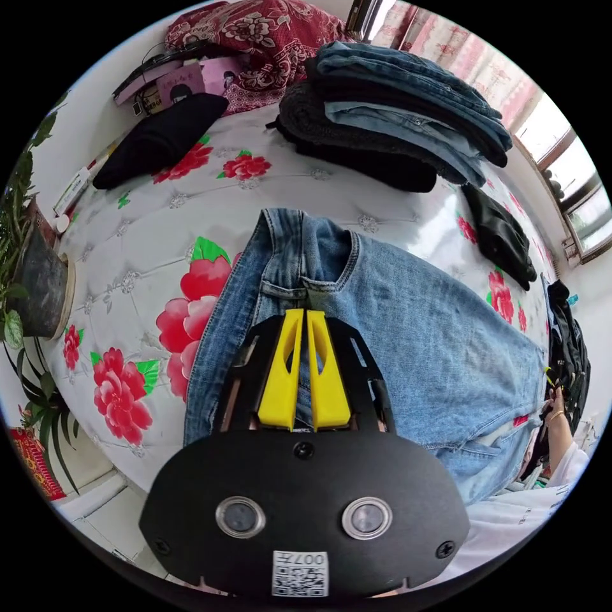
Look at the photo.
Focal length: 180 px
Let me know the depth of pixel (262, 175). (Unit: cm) 24.8cm
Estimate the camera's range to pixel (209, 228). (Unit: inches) 8.5in
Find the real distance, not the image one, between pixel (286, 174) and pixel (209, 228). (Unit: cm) 16.1cm
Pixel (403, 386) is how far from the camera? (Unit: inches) 8.0in
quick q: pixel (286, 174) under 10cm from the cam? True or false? false
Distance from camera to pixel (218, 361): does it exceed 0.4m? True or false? false
